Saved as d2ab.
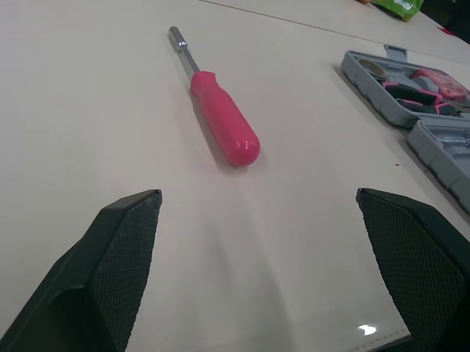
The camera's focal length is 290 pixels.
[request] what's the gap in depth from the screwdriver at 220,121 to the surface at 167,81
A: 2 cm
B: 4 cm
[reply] B
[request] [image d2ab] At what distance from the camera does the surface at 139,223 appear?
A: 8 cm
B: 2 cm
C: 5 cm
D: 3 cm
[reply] A
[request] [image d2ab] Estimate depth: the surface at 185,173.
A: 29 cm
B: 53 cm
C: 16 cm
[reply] C
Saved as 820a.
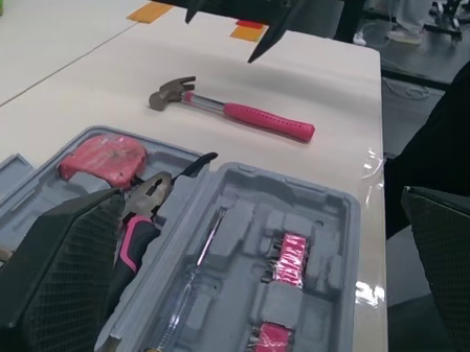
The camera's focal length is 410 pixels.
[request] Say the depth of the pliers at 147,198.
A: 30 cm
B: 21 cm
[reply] A
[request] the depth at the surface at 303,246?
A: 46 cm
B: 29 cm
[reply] B
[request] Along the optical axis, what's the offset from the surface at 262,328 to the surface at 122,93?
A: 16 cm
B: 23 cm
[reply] B
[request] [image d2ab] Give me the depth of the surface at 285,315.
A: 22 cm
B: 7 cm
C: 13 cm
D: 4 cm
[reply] C
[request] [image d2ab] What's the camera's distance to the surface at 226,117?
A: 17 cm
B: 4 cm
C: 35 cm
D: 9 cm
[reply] A
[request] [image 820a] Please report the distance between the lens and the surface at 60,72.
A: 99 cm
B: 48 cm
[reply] B
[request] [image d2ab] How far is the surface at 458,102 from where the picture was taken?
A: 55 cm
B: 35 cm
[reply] B
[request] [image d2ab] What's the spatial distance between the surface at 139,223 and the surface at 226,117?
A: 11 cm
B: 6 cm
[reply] A
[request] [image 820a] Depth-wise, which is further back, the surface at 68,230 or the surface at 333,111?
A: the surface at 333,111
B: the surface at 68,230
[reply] A
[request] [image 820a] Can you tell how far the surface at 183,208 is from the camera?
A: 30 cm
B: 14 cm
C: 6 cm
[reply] A
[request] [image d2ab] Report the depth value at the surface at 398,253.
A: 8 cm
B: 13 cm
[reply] A
